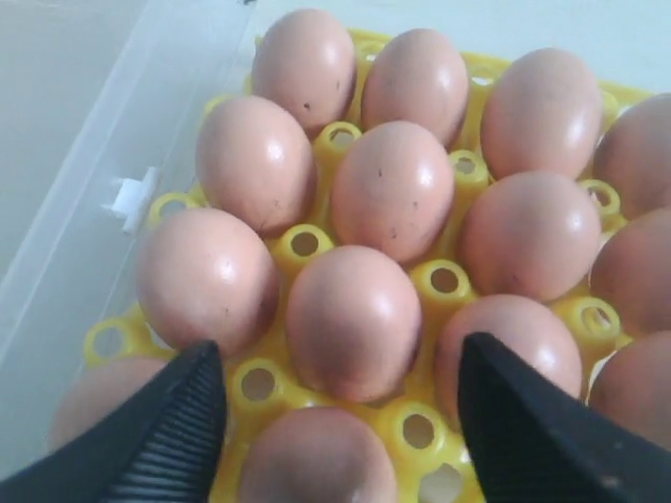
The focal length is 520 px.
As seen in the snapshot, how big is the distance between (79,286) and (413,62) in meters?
0.14

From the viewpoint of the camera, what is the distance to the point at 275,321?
0.553ft

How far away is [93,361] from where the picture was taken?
162mm

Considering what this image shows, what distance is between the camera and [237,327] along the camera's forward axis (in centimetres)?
15.4

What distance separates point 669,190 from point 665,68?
15.2 centimetres

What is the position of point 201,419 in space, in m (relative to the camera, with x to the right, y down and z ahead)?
(-0.026, 0.037, 0.102)

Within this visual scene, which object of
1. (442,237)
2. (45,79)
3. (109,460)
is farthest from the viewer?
(45,79)

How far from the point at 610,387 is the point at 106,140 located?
0.564 feet

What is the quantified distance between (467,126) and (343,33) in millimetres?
60

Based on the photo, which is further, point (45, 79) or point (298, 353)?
point (45, 79)

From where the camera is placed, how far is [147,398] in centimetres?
8.9

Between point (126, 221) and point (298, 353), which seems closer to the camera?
point (298, 353)

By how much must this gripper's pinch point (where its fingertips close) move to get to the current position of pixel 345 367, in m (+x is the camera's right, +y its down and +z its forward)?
(0.002, 0.004, 0.023)

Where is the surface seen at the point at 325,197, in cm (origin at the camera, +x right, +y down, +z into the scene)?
(-0.3, -1.2, 19.1)

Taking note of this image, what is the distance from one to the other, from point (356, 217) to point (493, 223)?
0.04 metres

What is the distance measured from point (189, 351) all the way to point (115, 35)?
237mm

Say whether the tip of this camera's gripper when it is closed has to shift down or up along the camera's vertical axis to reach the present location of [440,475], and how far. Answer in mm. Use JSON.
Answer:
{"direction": "down", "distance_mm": 35}

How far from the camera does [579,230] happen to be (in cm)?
15.6

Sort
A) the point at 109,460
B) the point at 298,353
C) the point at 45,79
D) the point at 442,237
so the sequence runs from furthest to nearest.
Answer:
the point at 45,79
the point at 442,237
the point at 298,353
the point at 109,460

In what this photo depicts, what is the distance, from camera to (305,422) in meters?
0.13

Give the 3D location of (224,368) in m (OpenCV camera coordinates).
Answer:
(-0.034, 0.043, 0.161)

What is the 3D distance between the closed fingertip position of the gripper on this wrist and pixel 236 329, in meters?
0.04

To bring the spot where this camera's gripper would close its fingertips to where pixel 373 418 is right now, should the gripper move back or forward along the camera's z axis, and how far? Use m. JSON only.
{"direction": "forward", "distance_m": 0.033}

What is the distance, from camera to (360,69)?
20.7 cm

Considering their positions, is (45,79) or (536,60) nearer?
(536,60)

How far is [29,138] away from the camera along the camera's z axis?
0.821ft

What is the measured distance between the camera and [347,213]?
0.562 ft
